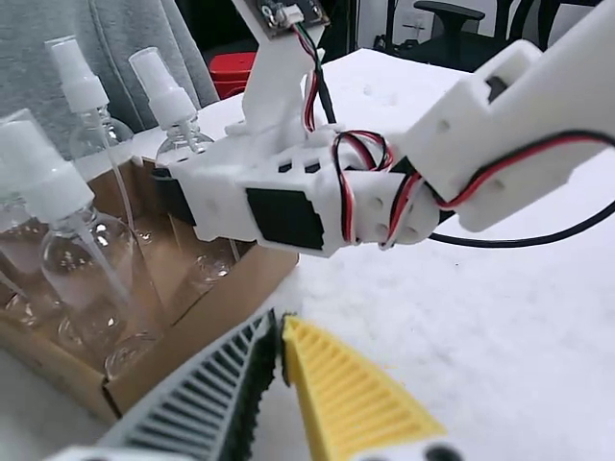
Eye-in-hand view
What's the camera's distance to the black office chair located at [452, 20]?
Answer:
1.155 metres
Please tell me the depth of point [4, 238] as seen from the camera.
Answer:
0.204 metres
Estimate depth: point [135, 96].
Answer:
0.483 metres
What distance separates point [142, 332] from the camera?
Answer:
0.231 metres
How far is the black office chair located at [452, 20] away from point [298, 304]?
Answer:
1.132 metres
What's the distance from my viewpoint to point [203, 175]?
Answer:
0.177 metres
